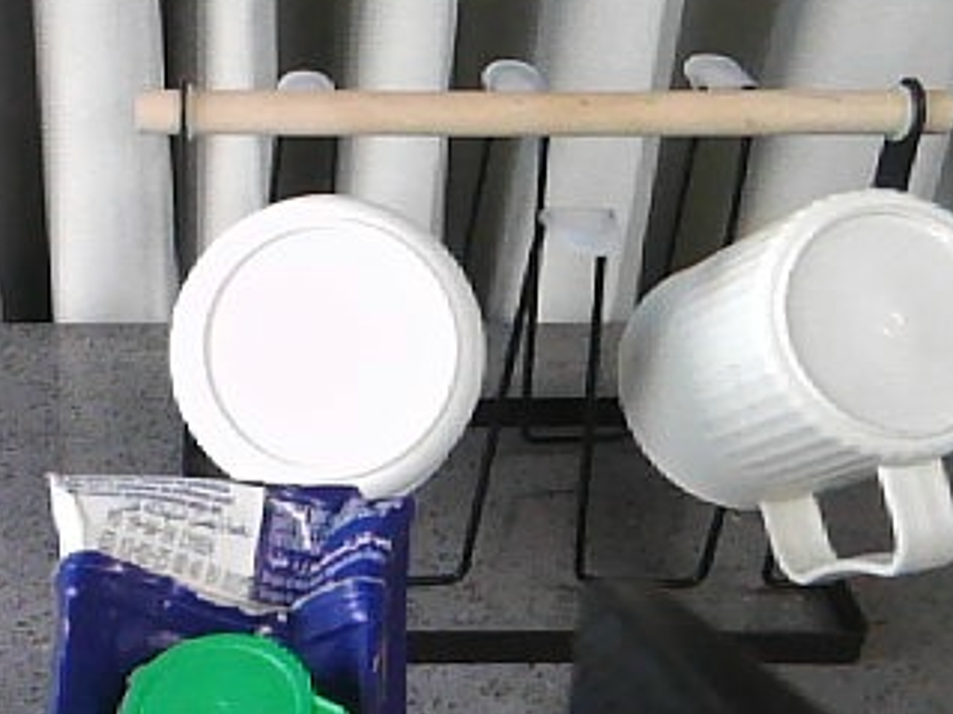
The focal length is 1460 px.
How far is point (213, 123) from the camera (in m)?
0.444
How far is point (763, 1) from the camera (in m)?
0.602
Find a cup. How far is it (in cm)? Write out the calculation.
Location: (843, 348)
Edge pixels: (757, 235), (929, 566)
Size in pixels = sqrt((929 - 757)^2 + (566 - 235)^2) = 373 px
True size ≈ 9.9 cm
Distance from the camera = focal length * true size / size in pixels = 1460 * 9.9 / 373 = 38.8 cm
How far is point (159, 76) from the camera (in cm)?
58.4
